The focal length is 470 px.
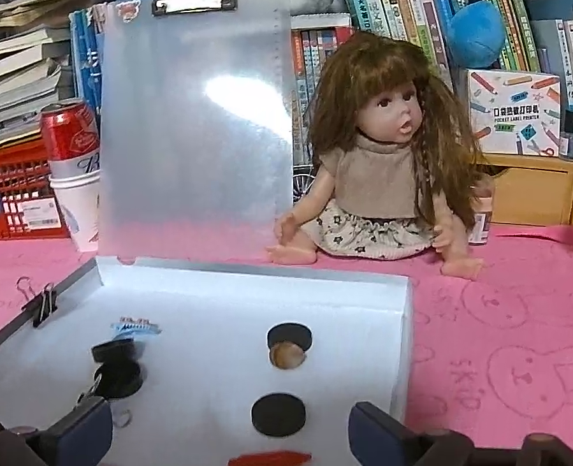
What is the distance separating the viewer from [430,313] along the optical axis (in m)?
0.382

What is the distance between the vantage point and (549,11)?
51.2 cm

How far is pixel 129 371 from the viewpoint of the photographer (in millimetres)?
306

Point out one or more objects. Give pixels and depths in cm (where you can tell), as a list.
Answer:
- blue tag (133, 328): 35.5 cm
- walnut (287, 357): 31.6 cm
- open white box (403, 326)

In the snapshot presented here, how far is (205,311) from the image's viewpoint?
0.391 meters

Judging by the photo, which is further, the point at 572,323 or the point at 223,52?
the point at 223,52

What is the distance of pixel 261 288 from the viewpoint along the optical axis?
40.2 cm

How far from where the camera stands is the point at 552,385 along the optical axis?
0.939 ft

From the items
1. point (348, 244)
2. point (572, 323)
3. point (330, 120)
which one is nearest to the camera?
point (572, 323)

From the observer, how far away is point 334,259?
0.480 meters

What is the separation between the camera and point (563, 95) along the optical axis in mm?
483

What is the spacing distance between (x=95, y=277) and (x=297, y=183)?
249 mm

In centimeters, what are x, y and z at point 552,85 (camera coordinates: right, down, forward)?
(31.1, -17.9, 47.5)

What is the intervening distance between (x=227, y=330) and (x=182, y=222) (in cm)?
18.4

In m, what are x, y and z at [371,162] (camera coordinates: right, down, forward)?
(0.085, -0.071, 0.467)

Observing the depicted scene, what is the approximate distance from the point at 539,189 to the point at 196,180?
39.9 centimetres

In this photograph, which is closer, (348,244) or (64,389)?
(64,389)

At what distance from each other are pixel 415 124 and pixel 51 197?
46.4cm
